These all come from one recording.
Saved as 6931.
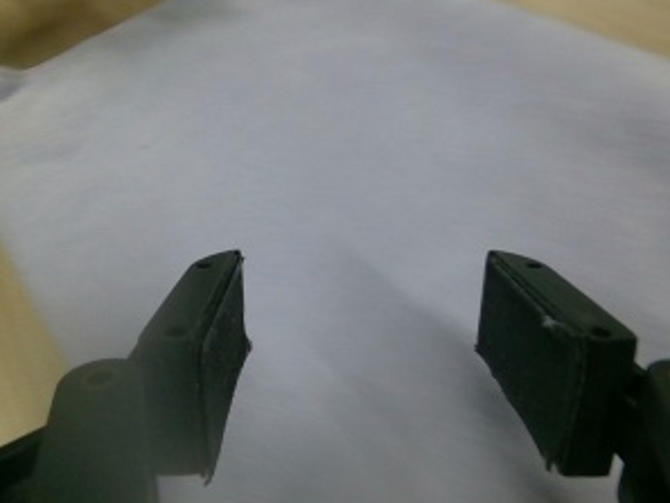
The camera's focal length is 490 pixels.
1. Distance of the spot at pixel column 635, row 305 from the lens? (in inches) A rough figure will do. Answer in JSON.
{"result_in": 6}
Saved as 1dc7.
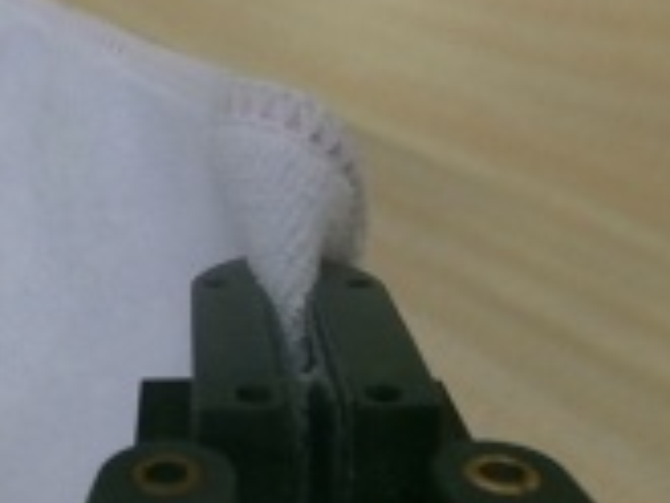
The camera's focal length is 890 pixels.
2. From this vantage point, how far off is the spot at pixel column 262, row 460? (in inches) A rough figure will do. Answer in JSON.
{"result_in": 3}
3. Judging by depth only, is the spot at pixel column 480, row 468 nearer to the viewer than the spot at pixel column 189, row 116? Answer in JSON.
{"result": true}
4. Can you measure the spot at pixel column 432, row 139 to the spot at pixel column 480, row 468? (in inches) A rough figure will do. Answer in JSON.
{"result_in": 4}
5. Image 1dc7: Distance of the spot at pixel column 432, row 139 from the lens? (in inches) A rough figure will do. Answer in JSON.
{"result_in": 6}
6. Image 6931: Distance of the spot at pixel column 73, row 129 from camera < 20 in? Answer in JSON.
{"result": true}
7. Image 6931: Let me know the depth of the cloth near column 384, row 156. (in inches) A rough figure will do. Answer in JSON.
{"result_in": 8}
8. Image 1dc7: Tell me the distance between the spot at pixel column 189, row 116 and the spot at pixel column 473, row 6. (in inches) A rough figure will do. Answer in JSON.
{"result_in": 2}
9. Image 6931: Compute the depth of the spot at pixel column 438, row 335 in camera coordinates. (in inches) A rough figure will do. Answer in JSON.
{"result_in": 6}
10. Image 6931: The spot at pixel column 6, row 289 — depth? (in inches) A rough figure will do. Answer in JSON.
{"result_in": 8}
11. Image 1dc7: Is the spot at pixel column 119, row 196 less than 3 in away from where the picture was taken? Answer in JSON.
{"result": false}
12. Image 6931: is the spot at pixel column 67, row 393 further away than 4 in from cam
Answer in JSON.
{"result": false}
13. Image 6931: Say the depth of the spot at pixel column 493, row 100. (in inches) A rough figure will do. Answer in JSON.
{"result_in": 8}
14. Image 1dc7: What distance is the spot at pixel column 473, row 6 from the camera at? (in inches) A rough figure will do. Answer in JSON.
{"result_in": 7}
